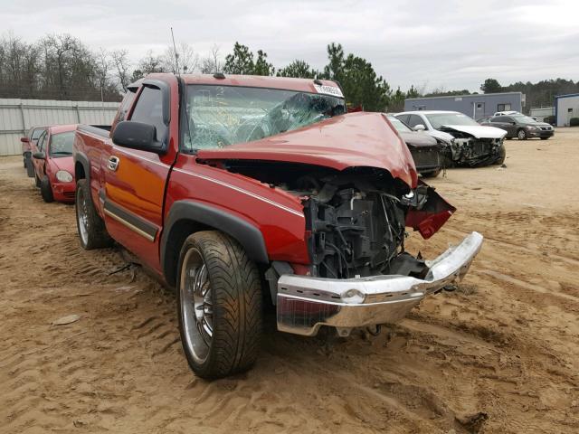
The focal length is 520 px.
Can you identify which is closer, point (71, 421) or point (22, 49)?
point (71, 421)

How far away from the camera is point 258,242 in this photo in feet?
9.46

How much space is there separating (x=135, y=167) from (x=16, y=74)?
3901 centimetres

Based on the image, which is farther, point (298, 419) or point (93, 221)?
point (93, 221)

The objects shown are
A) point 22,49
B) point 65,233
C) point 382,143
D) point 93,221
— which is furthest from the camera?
point 22,49

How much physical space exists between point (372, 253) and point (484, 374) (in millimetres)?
1070

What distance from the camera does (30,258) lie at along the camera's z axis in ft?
20.6

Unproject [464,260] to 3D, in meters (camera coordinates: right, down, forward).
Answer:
(1.10, 0.28, 3.26)

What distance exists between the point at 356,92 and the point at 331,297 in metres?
19.7

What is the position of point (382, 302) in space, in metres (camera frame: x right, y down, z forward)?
(0.47, 0.44, 2.66)

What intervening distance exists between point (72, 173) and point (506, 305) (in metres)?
8.30

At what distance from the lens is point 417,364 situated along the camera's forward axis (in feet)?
11.3

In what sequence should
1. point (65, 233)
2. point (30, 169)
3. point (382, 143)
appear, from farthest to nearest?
point (30, 169) → point (65, 233) → point (382, 143)

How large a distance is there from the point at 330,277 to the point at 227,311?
620mm

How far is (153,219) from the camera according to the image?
12.6ft

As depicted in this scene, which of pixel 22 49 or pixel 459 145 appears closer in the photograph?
pixel 459 145

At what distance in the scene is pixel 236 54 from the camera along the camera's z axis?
1827 cm

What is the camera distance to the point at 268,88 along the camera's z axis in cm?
438

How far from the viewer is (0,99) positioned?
88.9ft

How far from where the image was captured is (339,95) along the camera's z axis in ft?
16.2

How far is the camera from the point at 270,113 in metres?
4.23

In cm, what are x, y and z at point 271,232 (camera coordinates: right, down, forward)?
(-10, 9, 286)

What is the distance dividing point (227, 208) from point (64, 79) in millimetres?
40015
